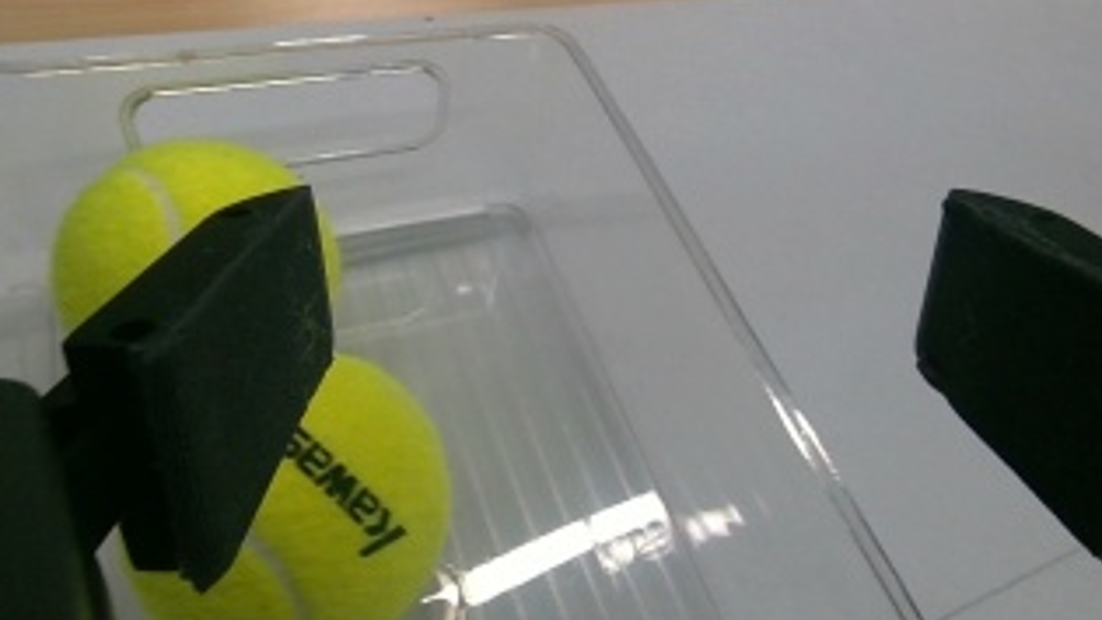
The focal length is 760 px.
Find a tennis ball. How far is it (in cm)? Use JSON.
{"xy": [176, 180], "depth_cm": 17.2}
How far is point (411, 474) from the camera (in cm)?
15.6
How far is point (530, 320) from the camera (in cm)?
24.6
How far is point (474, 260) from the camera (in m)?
0.255
